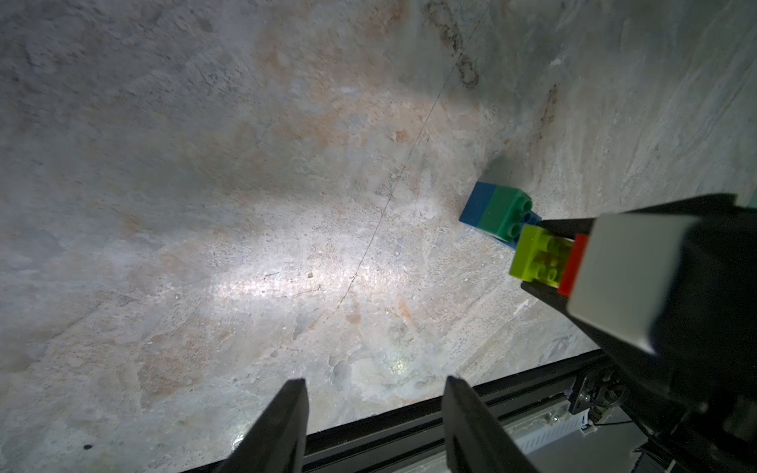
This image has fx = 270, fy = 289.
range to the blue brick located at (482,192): 20 cm
